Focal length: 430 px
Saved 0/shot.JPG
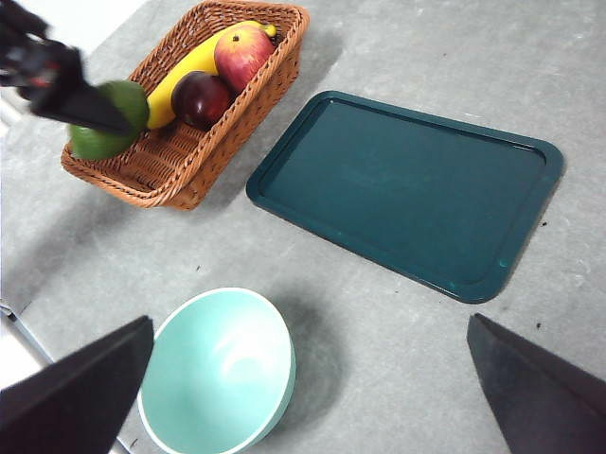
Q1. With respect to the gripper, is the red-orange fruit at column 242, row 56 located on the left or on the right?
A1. Left.

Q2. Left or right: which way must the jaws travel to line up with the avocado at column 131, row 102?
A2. Left.

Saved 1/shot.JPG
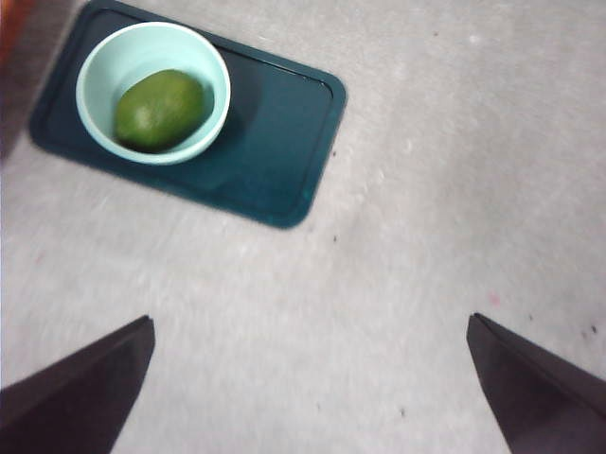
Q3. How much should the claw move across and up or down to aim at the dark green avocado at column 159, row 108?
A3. Left by 0.123m, up by 0.035m.

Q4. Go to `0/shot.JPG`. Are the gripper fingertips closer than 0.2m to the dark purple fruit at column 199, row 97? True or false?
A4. False.

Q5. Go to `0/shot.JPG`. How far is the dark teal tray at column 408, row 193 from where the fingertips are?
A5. 0.289m.

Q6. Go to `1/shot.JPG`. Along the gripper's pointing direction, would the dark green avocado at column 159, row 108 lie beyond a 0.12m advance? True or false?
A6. True.

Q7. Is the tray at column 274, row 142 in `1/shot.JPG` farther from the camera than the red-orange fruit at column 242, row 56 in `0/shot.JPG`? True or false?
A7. False.

